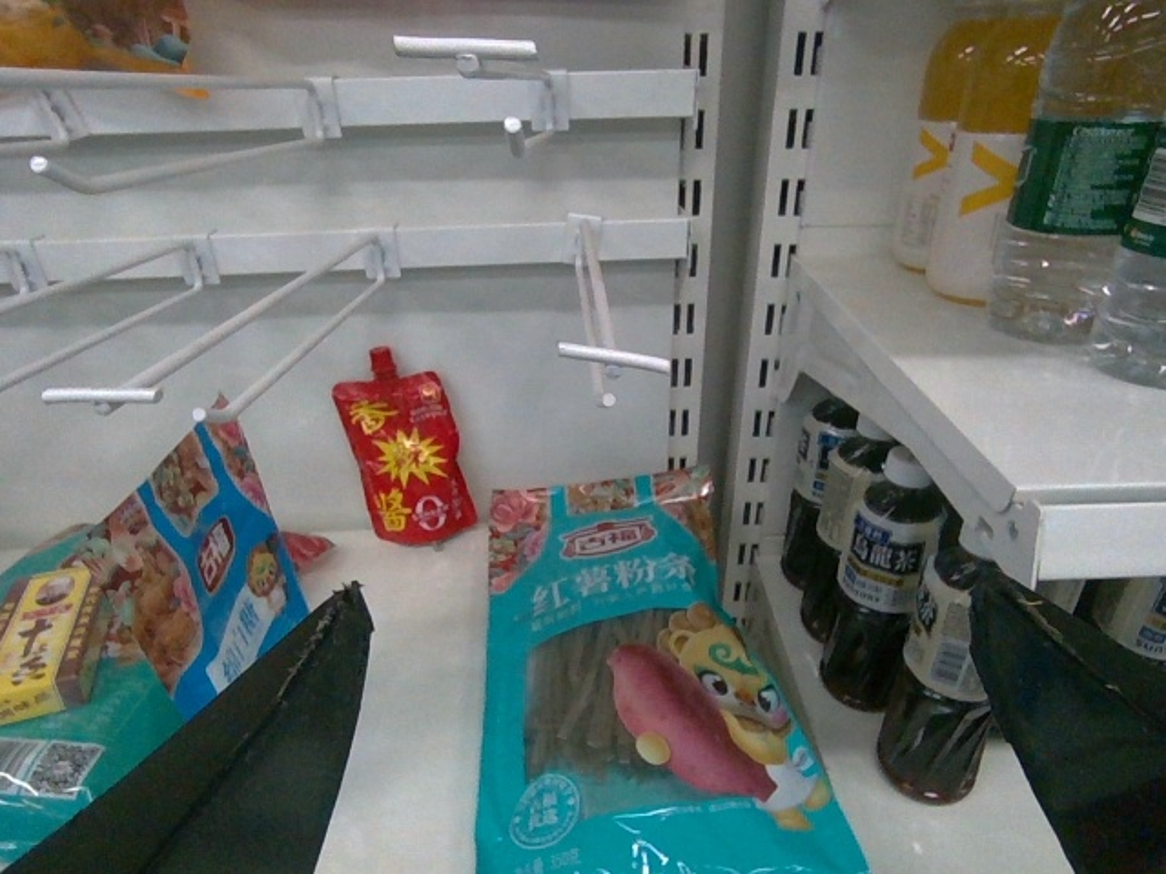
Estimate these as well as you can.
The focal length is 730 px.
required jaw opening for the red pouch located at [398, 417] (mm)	87
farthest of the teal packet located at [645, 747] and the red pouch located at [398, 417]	red pouch
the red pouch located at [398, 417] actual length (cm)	17.6
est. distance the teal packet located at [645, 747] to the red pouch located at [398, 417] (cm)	34.1
